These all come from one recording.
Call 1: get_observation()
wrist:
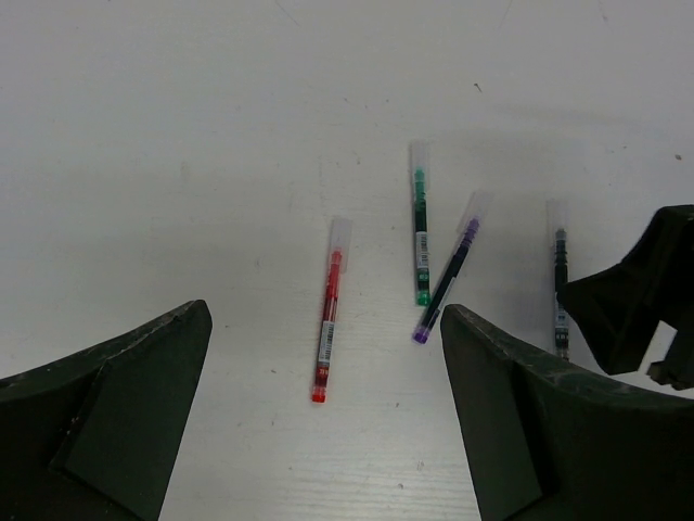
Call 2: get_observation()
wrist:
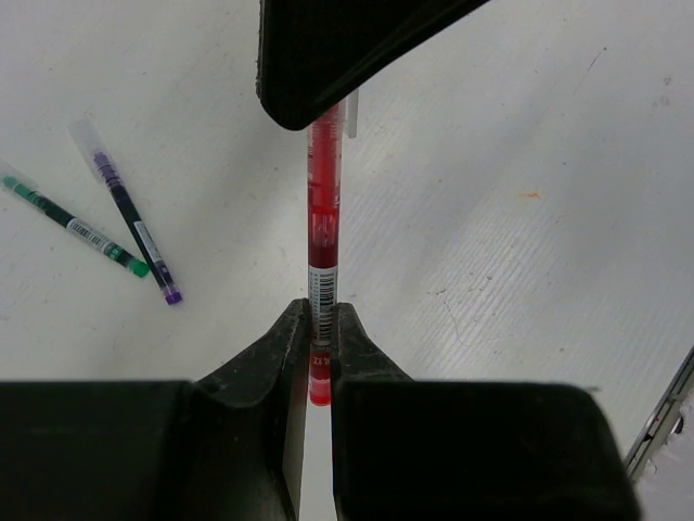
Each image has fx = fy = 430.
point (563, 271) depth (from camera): 28.1 cm
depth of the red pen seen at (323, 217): 13.0 cm
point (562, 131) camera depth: 29.1 cm
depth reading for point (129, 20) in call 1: 36.4 cm
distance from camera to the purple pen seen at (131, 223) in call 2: 27.5 cm
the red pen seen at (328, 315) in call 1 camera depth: 31.8 cm
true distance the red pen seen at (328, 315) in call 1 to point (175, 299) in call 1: 11.3 cm
